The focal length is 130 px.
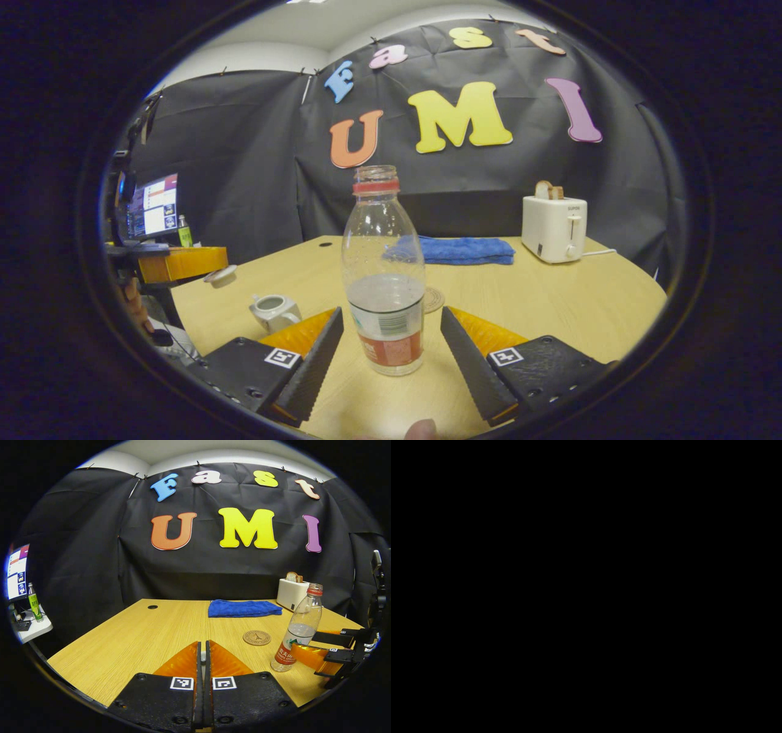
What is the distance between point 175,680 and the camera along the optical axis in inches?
2.51

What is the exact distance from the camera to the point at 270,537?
60.7 centimetres

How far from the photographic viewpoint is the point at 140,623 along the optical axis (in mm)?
445

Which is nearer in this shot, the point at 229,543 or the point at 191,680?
the point at 191,680

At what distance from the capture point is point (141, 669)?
8.30 inches

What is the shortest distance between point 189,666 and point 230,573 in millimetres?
647

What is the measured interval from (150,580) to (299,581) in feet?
2.811

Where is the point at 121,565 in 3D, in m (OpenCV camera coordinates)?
(-0.528, -0.174, 0.811)

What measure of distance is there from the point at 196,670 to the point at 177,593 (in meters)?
0.706

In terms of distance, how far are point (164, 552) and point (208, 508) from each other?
0.424m

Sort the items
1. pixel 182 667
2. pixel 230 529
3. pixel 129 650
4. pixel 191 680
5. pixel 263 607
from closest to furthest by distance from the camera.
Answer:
pixel 191 680, pixel 182 667, pixel 129 650, pixel 263 607, pixel 230 529

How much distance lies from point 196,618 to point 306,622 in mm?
410

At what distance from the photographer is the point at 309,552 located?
54.7 cm

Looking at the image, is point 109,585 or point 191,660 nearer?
point 191,660

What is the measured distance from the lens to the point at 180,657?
0.104m

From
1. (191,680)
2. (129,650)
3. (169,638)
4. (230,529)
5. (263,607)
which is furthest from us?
(230,529)

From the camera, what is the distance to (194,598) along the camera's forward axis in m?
0.767

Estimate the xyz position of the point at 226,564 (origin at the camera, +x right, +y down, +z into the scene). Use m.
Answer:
(0.171, -0.139, 0.688)

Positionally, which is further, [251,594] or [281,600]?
[251,594]

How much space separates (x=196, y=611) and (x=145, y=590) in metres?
0.444

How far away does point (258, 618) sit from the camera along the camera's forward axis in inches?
18.31

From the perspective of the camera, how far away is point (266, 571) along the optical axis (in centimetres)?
64.1

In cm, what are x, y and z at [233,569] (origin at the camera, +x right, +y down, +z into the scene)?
(20.6, -10.8, 68.1)
